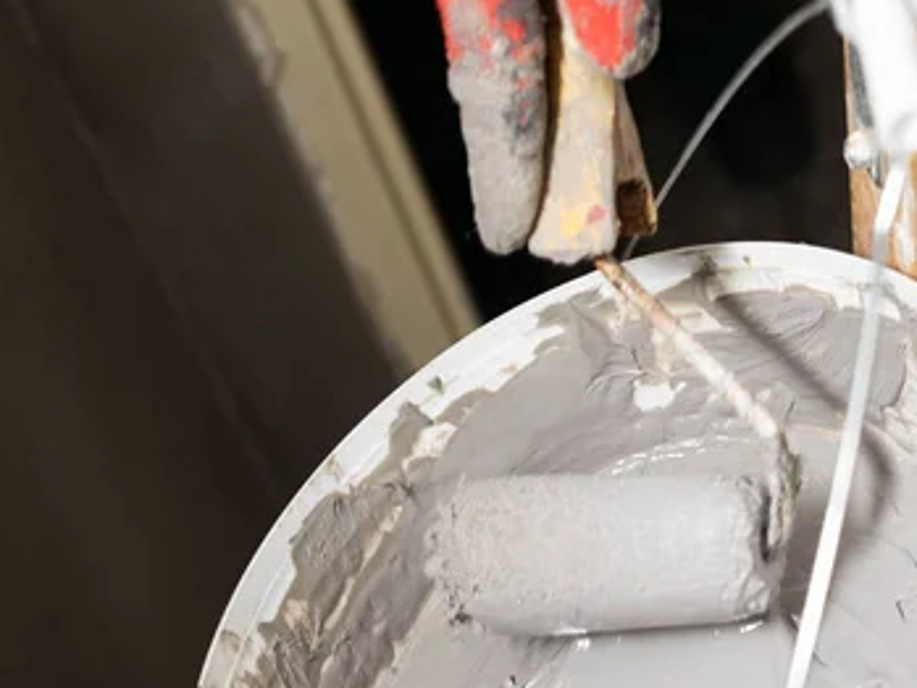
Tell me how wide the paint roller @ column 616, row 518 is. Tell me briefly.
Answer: About 4.0 in.
